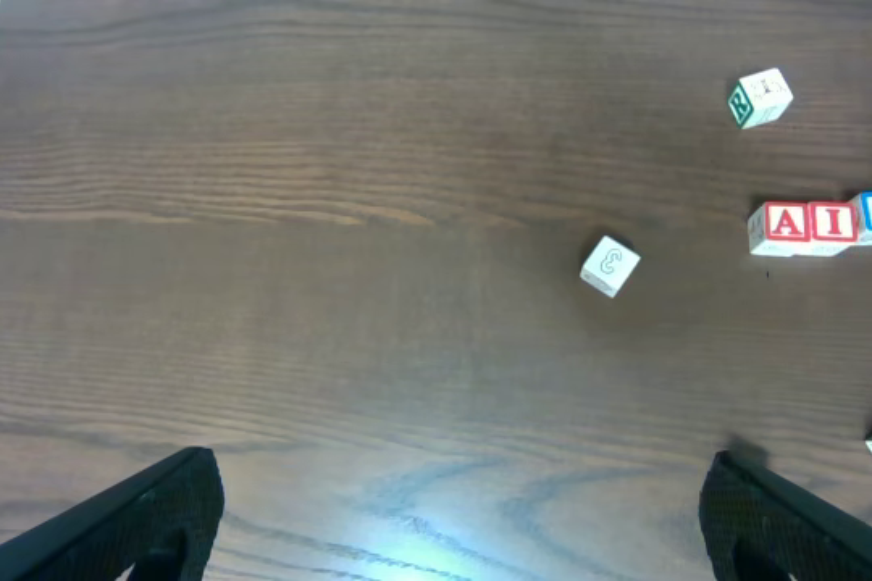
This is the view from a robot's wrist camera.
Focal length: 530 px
Operator: Figure out the distance from the fingertips to the pale block near column 763, row 96.
(a) 876 millimeters (b) 421 millimeters
Robot: b
